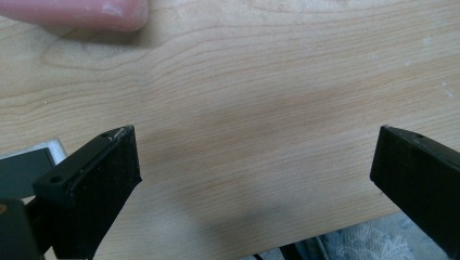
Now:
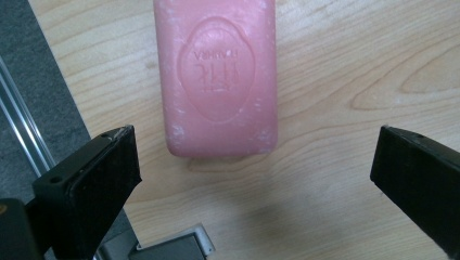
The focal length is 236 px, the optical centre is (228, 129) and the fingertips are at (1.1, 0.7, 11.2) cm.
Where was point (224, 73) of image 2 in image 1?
out of view
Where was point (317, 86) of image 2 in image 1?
out of view
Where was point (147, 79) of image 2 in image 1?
out of view
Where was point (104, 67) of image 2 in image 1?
out of view
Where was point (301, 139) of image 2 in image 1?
[188, 37]
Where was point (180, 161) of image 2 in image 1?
[32, 50]
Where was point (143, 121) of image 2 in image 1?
out of view
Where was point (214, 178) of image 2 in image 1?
[76, 77]
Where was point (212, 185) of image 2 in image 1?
[73, 87]
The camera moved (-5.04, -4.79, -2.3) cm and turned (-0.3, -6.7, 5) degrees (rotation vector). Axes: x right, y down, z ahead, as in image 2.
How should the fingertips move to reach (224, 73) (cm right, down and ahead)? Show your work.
In image 1: out of view, so can't triangulate
Depth ≈ 9.9 cm
Right of the camera = (x − centre x) × depth / focal length = (224 − 228) × 9.9 / 236 = -0.2 cm
Down from the camera = (y − centre y) × depth / focal length = (73 − 129) × 9.9 / 236 = -2.3 cm
From the fingertips = (right, down, depth) − fingertips = (-0.2, -2.3, 9.9) − (1.1, 0.7, 11.2) = (-1.3, -3.0, -1.3) cm
Is that point where the fingertips would close? no
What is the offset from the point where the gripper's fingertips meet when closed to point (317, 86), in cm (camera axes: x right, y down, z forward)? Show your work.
In image 1: out of view, so can't triangulate
Depth ≈ 12.9 cm
Right of the camera = (x − centre x) × depth / focal length = (317 − 228) × 12.9 / 236 = 4.9 cm
Down from the camera = (y − centre y) × depth / focal length = (86 − 129) × 12.9 / 236 = -2.4 cm
From the fingertips = (right, down, depth) − fingertips = (4.9, -2.4, 12.9) − (1.1, 0.7, 11.2) = (3.8, -3.1, 1.7) cm
Is that point where the fingertips would close? no
